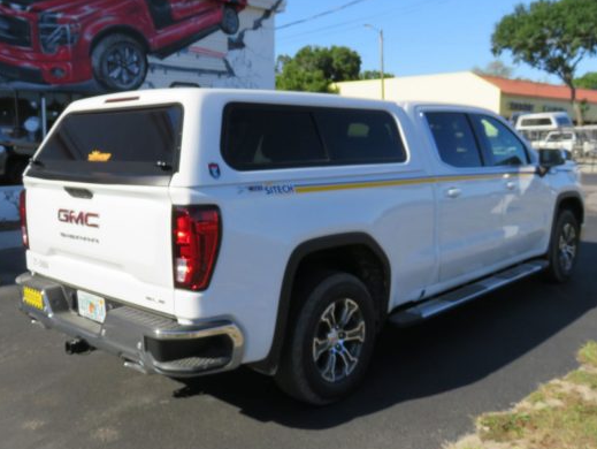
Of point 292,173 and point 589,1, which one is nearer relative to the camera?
point 292,173

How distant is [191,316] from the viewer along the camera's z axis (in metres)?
3.05

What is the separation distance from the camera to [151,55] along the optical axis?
41.2 feet

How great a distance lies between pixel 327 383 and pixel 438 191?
1.69 meters

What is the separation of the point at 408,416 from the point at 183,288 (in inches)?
64.4

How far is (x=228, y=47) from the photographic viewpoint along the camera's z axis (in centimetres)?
1380

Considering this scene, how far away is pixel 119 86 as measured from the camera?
12046 millimetres

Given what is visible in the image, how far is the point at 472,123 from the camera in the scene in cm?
525

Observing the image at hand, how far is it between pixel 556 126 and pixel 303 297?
3411cm

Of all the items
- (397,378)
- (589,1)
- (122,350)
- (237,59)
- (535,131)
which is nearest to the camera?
(122,350)

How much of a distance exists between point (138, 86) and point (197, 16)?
218 cm

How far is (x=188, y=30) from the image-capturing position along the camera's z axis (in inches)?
512

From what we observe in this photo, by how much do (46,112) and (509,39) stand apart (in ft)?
141

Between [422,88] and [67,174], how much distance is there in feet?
147

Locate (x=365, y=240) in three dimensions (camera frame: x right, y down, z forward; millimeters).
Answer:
(425, 97, 3858)

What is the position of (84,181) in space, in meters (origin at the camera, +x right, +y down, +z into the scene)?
(-1.25, -0.25, 3.49)

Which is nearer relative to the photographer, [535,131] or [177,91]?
[177,91]

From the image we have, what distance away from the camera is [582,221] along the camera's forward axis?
7018mm

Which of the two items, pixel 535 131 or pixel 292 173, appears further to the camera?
pixel 535 131

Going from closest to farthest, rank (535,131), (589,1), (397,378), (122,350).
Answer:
(122,350) → (397,378) → (535,131) → (589,1)

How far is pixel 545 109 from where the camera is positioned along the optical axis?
158 feet

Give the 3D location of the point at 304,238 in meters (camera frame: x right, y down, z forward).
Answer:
(0.03, 0.08, 3.46)

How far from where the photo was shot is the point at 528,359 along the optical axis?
4.55m
